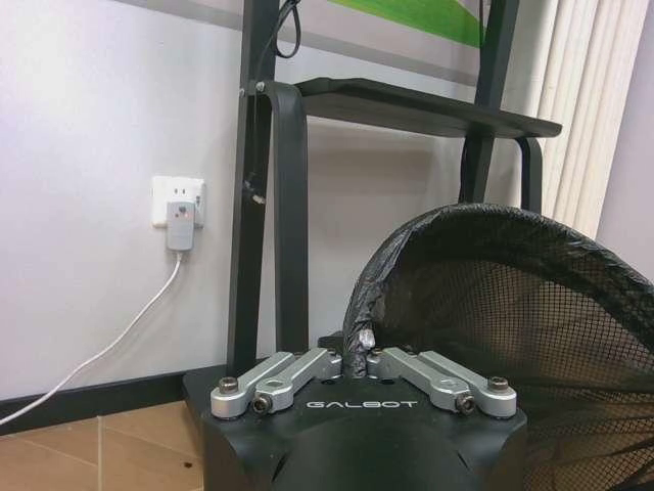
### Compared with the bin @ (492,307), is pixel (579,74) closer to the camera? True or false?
false

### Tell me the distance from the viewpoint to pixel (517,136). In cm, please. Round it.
76

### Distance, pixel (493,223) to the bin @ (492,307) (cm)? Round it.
7

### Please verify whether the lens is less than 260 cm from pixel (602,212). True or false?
true

